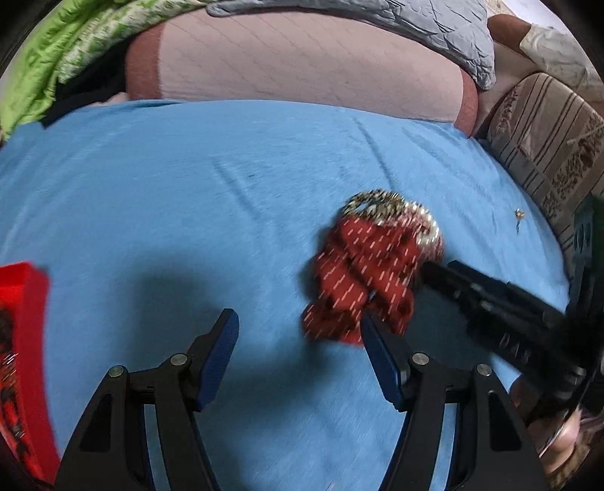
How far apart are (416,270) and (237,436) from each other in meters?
0.16

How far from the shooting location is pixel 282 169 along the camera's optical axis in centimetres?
21.8

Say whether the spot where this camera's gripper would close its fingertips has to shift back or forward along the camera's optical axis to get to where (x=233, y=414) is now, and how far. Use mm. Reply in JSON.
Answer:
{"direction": "back", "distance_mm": 23}

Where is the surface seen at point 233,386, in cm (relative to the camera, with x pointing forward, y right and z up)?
(11.7, -4.0, -8.0)

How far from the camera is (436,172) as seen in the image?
0.897 feet

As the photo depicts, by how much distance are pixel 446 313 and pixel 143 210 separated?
0.28 metres

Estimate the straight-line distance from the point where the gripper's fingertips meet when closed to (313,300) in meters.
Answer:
0.03

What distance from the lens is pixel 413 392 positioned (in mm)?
58

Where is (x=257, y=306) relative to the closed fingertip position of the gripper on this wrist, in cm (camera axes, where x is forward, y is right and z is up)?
(1.5, -2.8, -0.1)

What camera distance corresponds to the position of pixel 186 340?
125 mm

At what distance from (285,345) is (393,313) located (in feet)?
0.23

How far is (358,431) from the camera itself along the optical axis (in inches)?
4.34

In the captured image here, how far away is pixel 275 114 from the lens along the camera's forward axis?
28.4 centimetres

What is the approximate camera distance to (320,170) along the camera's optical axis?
0.738 feet

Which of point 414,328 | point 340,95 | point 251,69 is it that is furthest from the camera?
point 340,95

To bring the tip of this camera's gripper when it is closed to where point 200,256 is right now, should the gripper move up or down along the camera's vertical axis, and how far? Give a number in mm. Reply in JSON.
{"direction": "up", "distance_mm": 31}

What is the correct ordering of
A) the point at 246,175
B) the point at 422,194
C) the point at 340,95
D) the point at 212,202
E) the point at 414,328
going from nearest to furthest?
1. the point at 414,328
2. the point at 212,202
3. the point at 246,175
4. the point at 422,194
5. the point at 340,95

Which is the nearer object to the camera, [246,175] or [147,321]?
[147,321]

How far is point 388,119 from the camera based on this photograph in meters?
0.35

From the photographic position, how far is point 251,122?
0.864 feet

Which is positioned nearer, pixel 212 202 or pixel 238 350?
pixel 238 350

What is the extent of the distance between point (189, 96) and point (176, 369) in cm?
42.2

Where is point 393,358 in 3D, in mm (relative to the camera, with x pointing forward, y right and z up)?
(73, 34, -39)

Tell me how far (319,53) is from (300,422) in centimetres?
47.0

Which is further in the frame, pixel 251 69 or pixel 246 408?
pixel 251 69

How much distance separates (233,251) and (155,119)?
269mm

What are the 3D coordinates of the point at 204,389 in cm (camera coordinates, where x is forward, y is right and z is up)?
(6.9, -3.5, -5.0)
